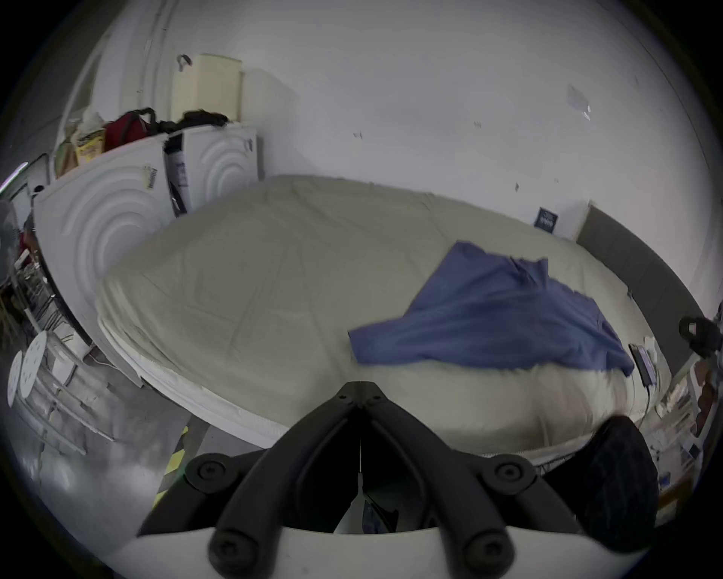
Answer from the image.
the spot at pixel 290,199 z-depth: 0.70 meters
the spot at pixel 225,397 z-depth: 0.21 meters
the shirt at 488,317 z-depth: 0.33 meters
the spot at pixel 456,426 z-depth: 0.20 meters
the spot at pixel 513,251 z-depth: 0.59 meters
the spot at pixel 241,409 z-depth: 0.21 meters
